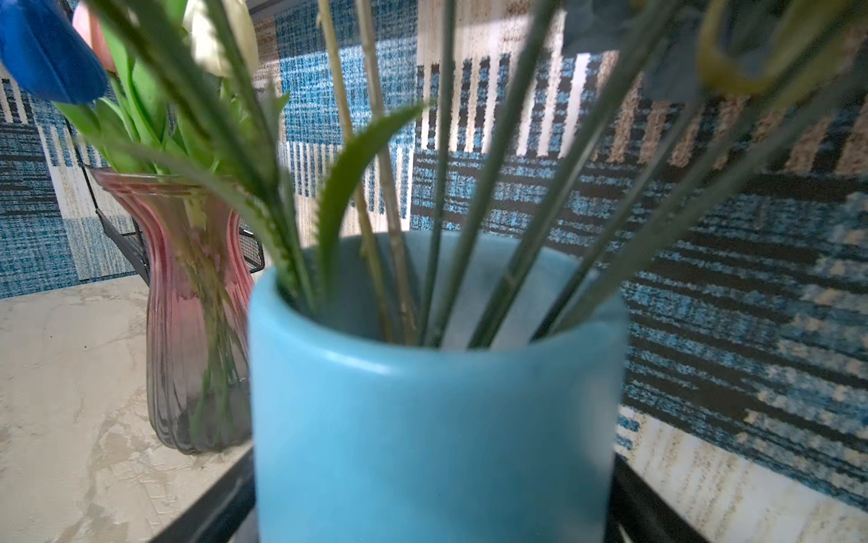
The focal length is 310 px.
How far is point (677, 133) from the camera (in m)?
0.160
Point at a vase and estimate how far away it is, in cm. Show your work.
Position in the image: (200, 278)
Opposite edges: (160, 175), (225, 447)
Size in pixels = √((225 - 160)² + (447 - 175)²) = 280 px
True size ≈ 21.0 cm
Distance from the camera = focal length × true size / size in pixels = 310 × 21.0 / 280 = 23.2 cm
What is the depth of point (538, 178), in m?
0.212
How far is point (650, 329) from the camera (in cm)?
18.8
